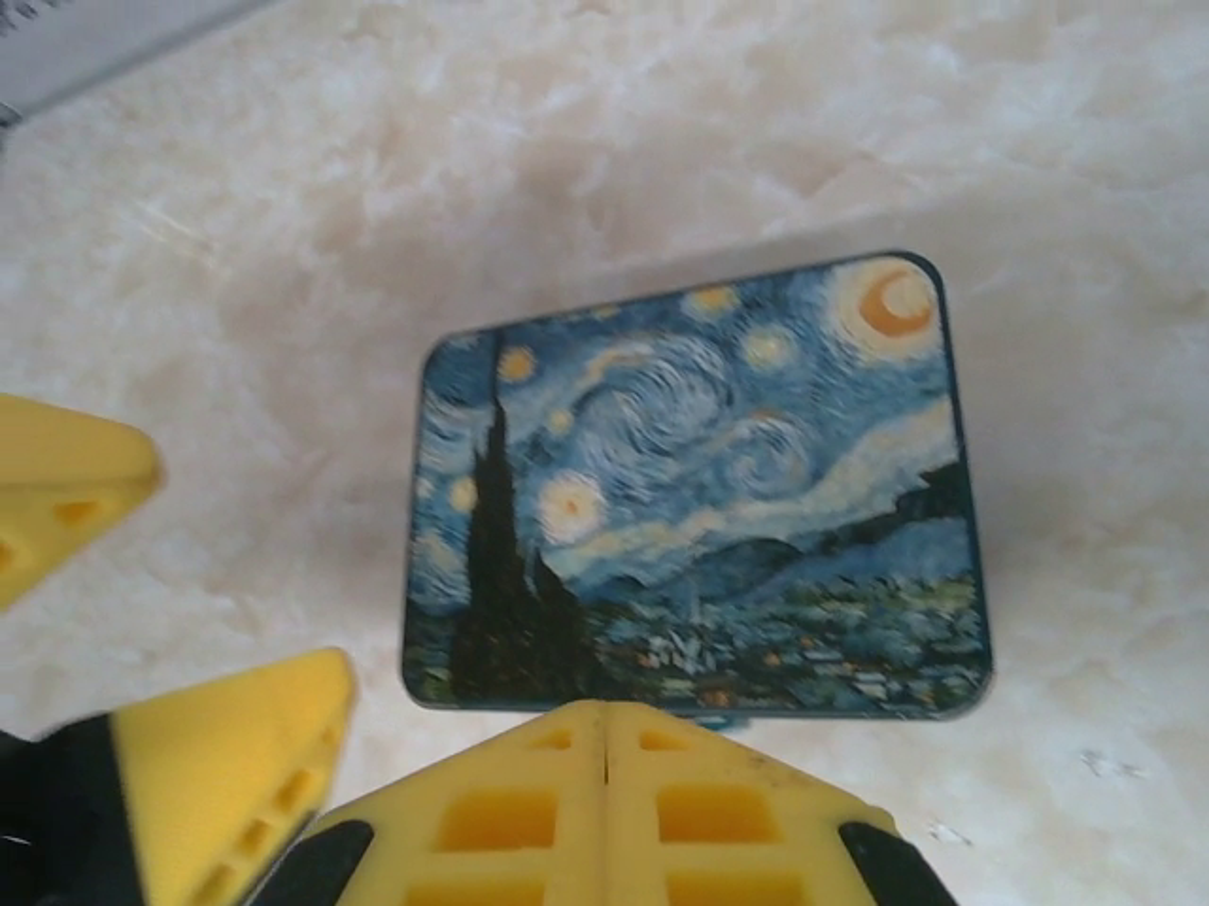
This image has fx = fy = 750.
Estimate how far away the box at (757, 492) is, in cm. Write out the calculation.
Real size ≈ 17.2 cm
Endpoints: (411, 507), (969, 483)
Size in the image = √((969 − 411)² + (507 − 483)²) = 559 px
Distance = focal length × real size / size in the image = 750 × 17.2 / 559 = 23.1 cm
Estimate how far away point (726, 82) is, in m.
0.342
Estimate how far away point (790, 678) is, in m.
0.194
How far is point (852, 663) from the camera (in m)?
0.189
